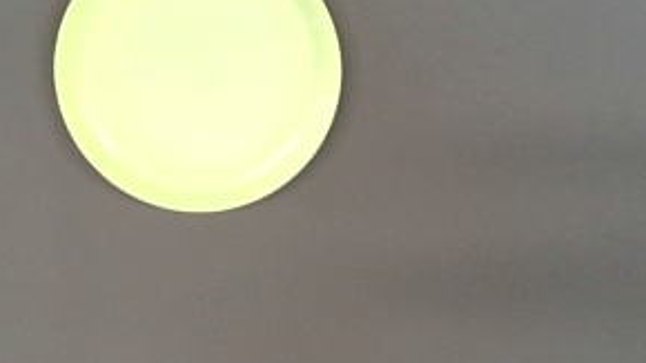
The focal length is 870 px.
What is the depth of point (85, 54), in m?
0.560
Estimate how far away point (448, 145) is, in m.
0.584
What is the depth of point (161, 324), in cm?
62.6
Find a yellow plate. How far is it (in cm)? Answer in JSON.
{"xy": [199, 50], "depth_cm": 56.2}
